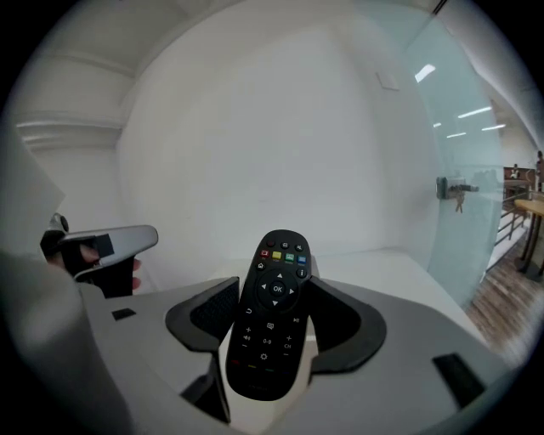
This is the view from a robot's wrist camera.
**Question:** Where along the depth axis is the point at (218, 200), counting from the camera? Report lengths in mm. Format: JSON
**Answer:** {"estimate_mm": 549}

**Question:** How much distance separates the camera from the point at (213, 224)? Report lengths in mm. Format: JSON
**Answer:** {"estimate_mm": 590}

**Question:** I want to know how far the point at (197, 244) is from the point at (193, 254). Report lengths in mm. Format: JSON
**Answer:** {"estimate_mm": 99}

